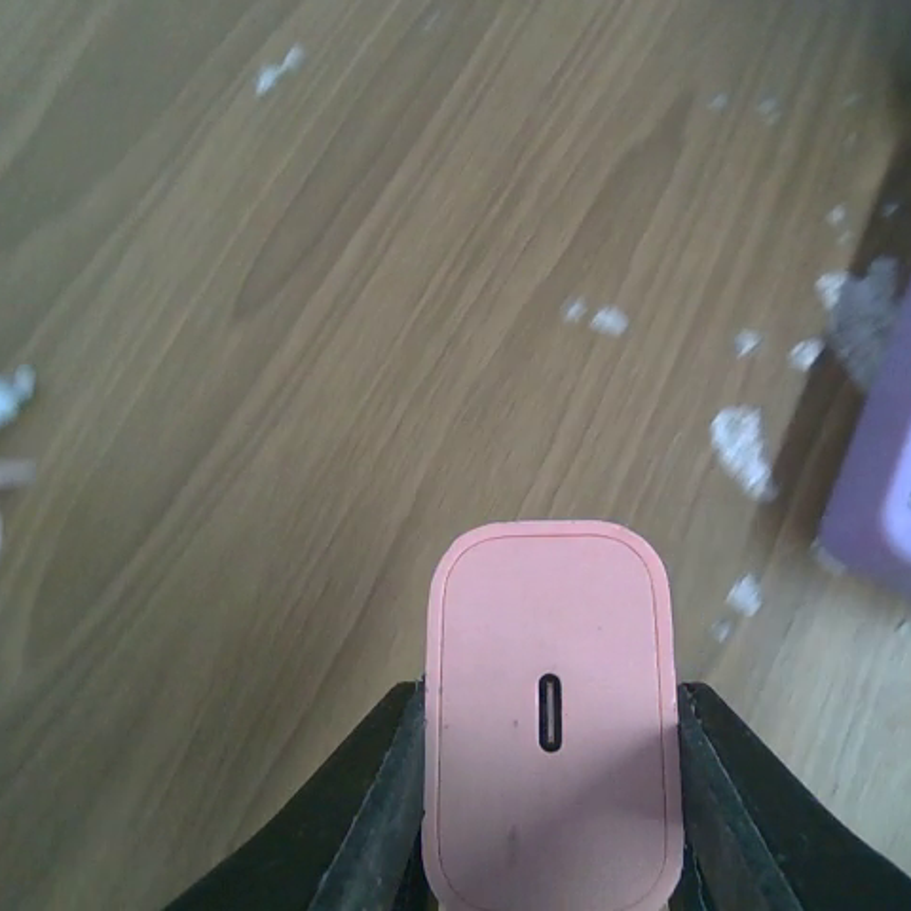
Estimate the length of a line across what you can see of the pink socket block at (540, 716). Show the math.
True size ≈ 2.7 cm
Opposite edges: (427, 716), (676, 716)
Size in the image = 676 − 427 = 249 px
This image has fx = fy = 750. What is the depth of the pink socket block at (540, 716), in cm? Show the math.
Distance from the camera = focal length × true size ÷ size in the image = 750 × 2.7 ÷ 249 = 8.1 cm
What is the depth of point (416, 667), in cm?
18.5
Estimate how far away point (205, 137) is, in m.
0.21
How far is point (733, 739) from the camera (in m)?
0.08
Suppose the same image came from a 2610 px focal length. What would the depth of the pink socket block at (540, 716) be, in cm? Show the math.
Distance from the camera = focal length × true size ÷ size in the image = 2610 × 2.7 ÷ 249 = 28.3 cm
